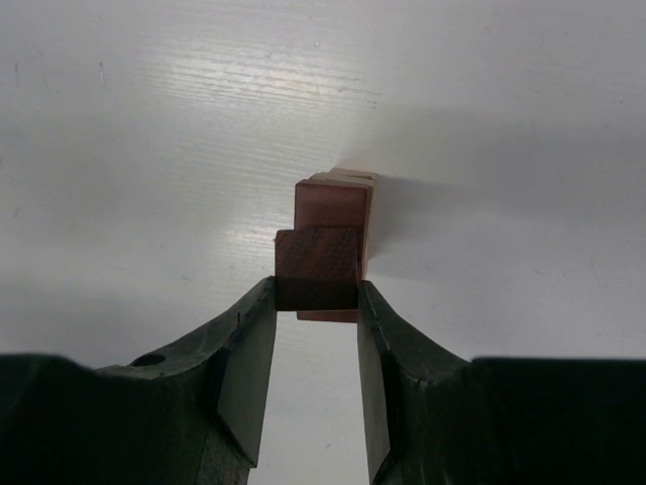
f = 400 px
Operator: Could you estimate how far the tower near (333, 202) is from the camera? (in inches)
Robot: Approximately 6.4 in
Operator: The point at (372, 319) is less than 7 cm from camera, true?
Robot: No
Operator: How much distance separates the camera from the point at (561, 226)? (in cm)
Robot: Approximately 25.1 cm
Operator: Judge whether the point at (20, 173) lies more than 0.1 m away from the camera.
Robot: Yes
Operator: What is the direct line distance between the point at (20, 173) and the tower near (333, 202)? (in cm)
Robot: Approximately 27.0 cm
